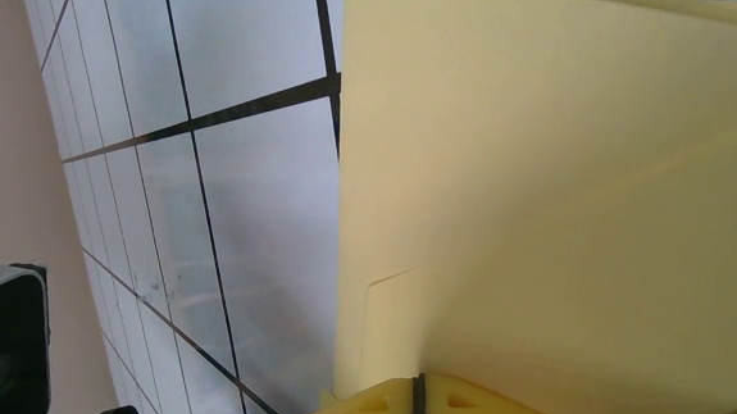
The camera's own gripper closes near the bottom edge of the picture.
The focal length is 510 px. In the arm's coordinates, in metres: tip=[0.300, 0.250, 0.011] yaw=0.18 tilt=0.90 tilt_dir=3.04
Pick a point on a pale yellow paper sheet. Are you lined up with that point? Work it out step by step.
Pale yellow paper sheet: pixel (579, 233)
Where the gripper would land if lowered vertically: (437, 397)
Offset right in the image: about 0.028 m
Offset up in the image: about 0.038 m
Image right, in the arm's axes = (cos(yaw), sin(yaw)) = (cos(0.18), sin(0.18)) = (0.984, 0.179)
Image up, in the arm's axes = (-sin(yaw), cos(yaw)) = (-0.179, 0.984)
Move = offset right * image right + offset up * image up = 0.028 * (0.984, 0.179) + 0.038 * (-0.179, 0.984) = (0.021, 0.042) m
Goal = tip + move = (0.300, 0.250) + (0.021, 0.042) = (0.321, 0.292) m
Distance to move = sqrt(0.021^2 + 0.042^2) = 0.047 m
Lined up (within 0.02 m)? 0.047 >= 0.02, so no
